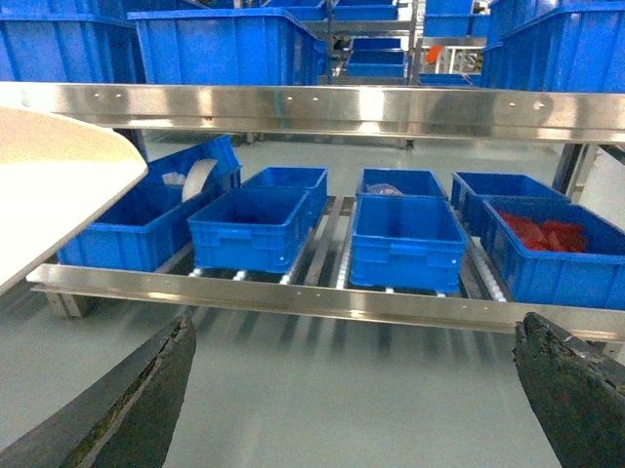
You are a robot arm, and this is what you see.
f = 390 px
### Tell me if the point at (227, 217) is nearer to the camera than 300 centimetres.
Yes

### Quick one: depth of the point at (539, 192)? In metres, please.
1.558 metres

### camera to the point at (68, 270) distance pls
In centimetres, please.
121.1 centimetres

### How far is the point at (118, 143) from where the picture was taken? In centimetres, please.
32.6 centimetres

